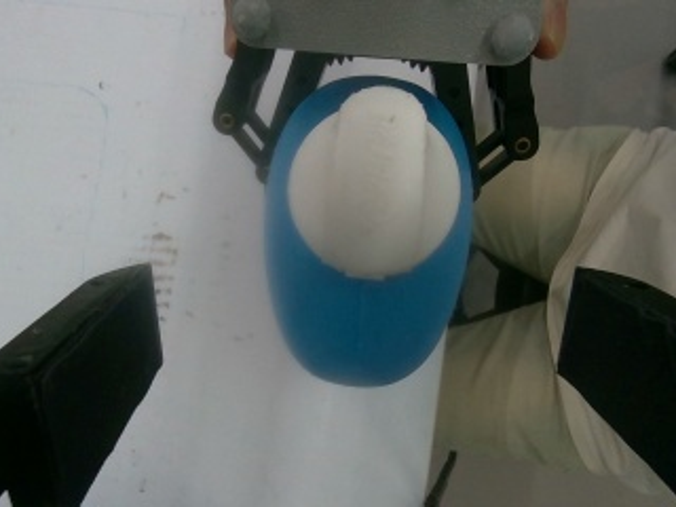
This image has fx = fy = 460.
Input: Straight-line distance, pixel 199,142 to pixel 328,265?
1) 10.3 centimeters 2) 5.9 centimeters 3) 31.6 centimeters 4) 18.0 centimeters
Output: 3)
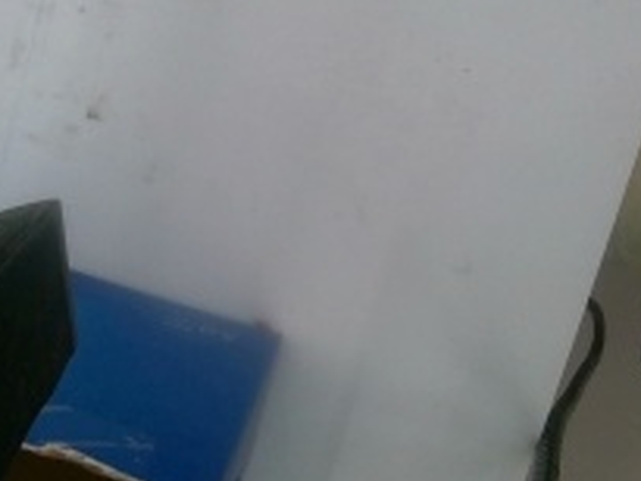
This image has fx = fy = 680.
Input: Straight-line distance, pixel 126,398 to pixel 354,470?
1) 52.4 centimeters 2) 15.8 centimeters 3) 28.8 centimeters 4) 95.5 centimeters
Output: 2)
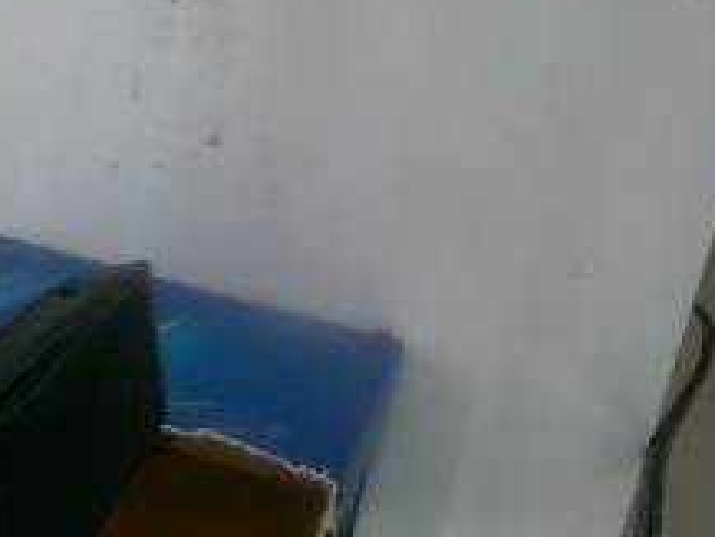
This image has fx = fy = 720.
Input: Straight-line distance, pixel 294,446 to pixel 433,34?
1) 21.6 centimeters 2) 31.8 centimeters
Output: 1)
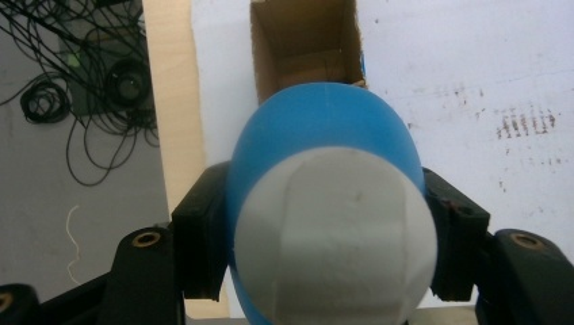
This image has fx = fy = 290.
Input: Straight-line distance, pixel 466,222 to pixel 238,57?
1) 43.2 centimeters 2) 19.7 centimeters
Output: 1)
